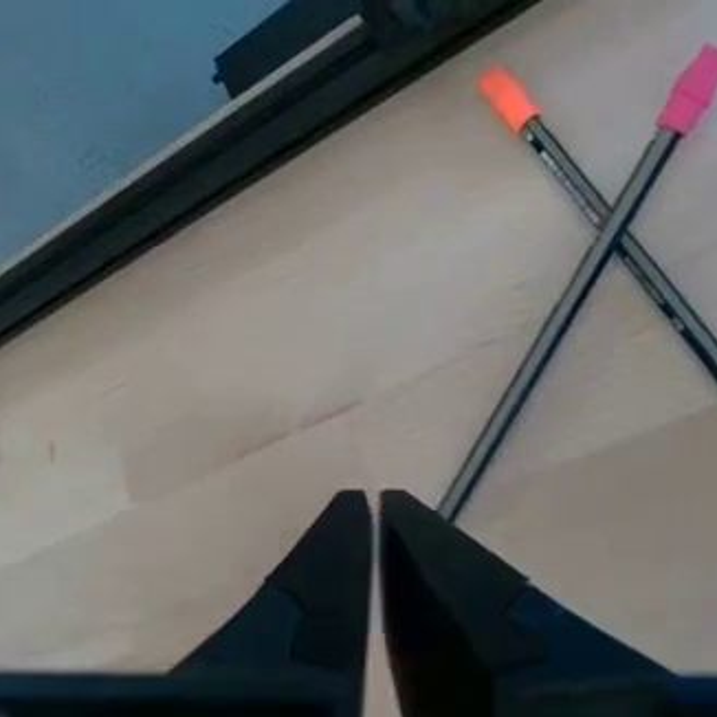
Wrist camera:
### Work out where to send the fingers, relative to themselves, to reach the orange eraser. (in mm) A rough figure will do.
56 millimeters to the right / 65 millimeters up / 164 millimeters forward

